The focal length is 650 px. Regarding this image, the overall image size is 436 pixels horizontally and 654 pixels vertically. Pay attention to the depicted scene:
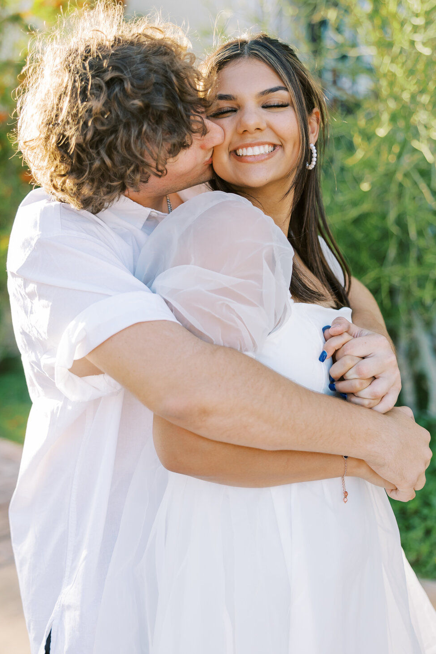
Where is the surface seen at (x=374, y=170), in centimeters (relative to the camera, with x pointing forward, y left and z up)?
(345, -84, 84)

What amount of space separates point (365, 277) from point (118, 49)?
2.74m

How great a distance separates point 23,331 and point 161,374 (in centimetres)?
35

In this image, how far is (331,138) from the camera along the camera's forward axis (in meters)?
3.53

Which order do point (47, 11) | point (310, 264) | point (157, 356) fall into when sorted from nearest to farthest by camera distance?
point (157, 356) < point (310, 264) < point (47, 11)

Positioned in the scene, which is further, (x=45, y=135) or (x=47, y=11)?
(x=47, y=11)

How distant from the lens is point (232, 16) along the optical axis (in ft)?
14.3

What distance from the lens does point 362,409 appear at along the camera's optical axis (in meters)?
1.23

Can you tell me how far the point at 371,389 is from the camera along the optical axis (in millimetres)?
1290

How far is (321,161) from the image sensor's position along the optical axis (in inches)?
77.7

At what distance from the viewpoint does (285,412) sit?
3.56ft

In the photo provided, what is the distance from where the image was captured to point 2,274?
20.0 ft

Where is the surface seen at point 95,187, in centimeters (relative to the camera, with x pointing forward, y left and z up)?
(115, 22, 25)

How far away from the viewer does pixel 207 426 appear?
3.39ft

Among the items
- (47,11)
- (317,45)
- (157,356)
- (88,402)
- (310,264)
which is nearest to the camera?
(157,356)

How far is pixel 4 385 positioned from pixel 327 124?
5.74 meters

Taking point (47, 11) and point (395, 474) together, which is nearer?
point (395, 474)

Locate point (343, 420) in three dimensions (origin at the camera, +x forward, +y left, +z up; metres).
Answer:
(1.17, -0.23, -0.17)

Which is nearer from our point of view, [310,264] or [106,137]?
[106,137]

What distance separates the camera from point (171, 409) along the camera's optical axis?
1.01 metres

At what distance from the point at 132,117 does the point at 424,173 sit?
9.69ft

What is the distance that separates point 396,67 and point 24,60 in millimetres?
3470

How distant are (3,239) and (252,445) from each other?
16.5 ft
